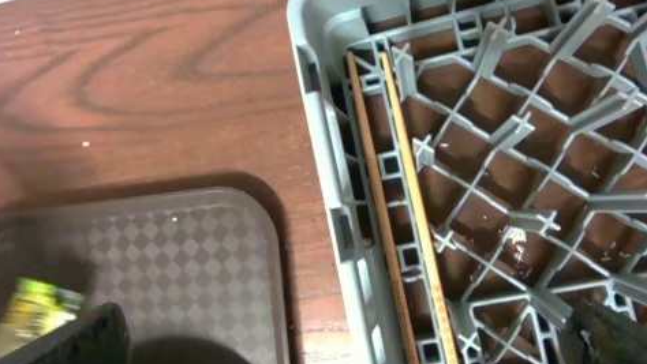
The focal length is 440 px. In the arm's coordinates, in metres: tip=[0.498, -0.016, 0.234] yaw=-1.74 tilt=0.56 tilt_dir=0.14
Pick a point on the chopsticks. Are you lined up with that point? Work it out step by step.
Chopsticks: at (414, 191)
Spot straight below the gripper: (399, 261)
Offset right in the picture ≈ 0.011 m
Offset up in the picture ≈ 0.048 m
Picture right, in the arm's axes = (cos(yaw), sin(yaw)) = (cos(-1.74), sin(-1.74)) = (-0.168, -0.986)
Picture up, in the arm's axes = (-sin(yaw), cos(yaw)) = (0.986, -0.168)
Move = offset right × picture right + offset up × picture up = 0.011 × (-0.168, -0.986) + 0.048 × (0.986, -0.168) = (0.045, -0.019) m
Goal = tip + move = (0.498, -0.016) + (0.045, -0.019) = (0.543, -0.035) m
Length of the move = √(0.045² + (-0.019)²) = 0.049 m
Lined up (within 0.02 m)? 0.049 ≥ 0.02, so no
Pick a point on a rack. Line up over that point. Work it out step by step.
Rack: at (317, 17)
Spot straight below the gripper: (399, 261)
Offset right in the picture ≈ -0.045 m
Offset up in the picture ≈ 0.152 m
Picture right, in the arm's axes = (cos(yaw), sin(yaw)) = (cos(-1.74), sin(-1.74)) = (-0.168, -0.986)
Picture up, in the arm's axes = (-sin(yaw), cos(yaw)) = (0.986, -0.168)
Move = offset right × picture right + offset up × picture up = -0.045 × (-0.168, -0.986) + 0.152 × (0.986, -0.168) = (0.157, 0.019) m
Goal = tip + move = (0.498, -0.016) + (0.157, 0.019) = (0.655, 0.003) m
Length of the move = √(0.157² + 0.019²) = 0.158 m
Lined up before the move (within 0.02 m)? 0.158 ≥ 0.02, so no
